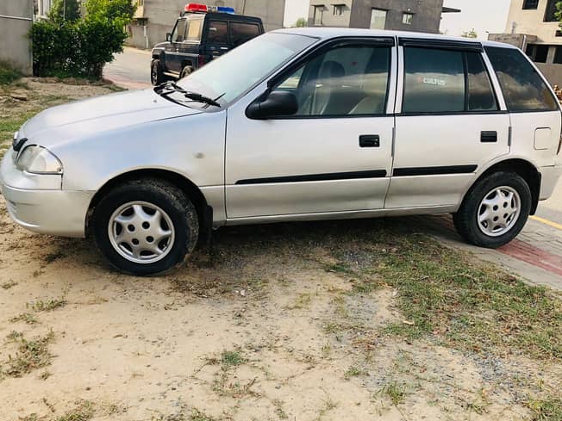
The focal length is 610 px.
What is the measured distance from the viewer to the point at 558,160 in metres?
5.48

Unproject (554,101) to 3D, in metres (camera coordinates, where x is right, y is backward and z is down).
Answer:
(2.46, -5.45, -0.98)

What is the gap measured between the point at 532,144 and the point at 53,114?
13.1 ft

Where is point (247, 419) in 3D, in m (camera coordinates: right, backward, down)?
(-0.15, -2.84, 0.97)

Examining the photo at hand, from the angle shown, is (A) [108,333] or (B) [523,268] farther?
(B) [523,268]

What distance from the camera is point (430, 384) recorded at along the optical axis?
128 inches

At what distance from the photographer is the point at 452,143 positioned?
16.3 feet

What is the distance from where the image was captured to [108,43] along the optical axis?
17.3 m

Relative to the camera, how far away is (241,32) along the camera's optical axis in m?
16.1

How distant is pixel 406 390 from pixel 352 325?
0.72 meters

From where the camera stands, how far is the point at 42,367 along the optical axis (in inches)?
123

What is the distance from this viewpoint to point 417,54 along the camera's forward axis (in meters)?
4.94

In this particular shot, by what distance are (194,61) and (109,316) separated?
12794mm

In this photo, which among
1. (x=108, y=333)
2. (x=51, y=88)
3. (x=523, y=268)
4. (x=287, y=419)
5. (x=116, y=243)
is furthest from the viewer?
(x=51, y=88)

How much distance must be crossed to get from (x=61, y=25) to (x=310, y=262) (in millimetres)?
14522

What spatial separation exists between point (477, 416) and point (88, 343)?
2.09m

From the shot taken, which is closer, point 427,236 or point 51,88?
point 427,236

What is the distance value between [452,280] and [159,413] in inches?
102

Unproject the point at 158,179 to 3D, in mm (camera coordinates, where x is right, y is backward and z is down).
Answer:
(-850, -4183, -215)

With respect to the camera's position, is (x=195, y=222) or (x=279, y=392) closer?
(x=279, y=392)

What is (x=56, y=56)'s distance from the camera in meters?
16.6

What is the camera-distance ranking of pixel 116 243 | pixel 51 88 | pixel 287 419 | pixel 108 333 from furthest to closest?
1. pixel 51 88
2. pixel 116 243
3. pixel 108 333
4. pixel 287 419

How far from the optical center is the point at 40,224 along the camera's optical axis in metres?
3.99
